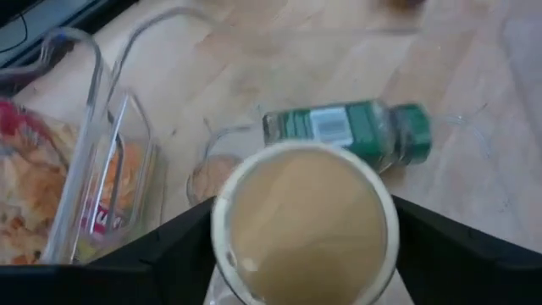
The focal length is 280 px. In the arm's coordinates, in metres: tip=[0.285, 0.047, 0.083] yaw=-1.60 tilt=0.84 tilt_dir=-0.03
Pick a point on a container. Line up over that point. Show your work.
Container: pixel (281, 236)
Going straight down, the gripper lands at: (298, 203)
Offset right in the image ≈ -0.008 m
Offset up in the image ≈ -0.017 m
Image right, in the arm's axes = (cos(yaw), sin(yaw)) = (cos(-1.60), sin(-1.60)) = (-0.029, -1.000)
Image up, in the arm's axes = (-sin(yaw), cos(yaw)) = (1.000, -0.029)
Move = offset right * image right + offset up * image up = -0.008 * (-0.029, -1.000) + (-0.017) * (1.000, -0.029) = (-0.017, 0.008) m
Target = tip + move = (0.285, 0.047) + (-0.017, 0.008) = (0.268, 0.055) m
Length of the move = sqrt((-0.017)^2 + 0.008^2) = 0.019 m
Lined up to begin with (within 0.02 m)? 0.019 < 0.02, so yes
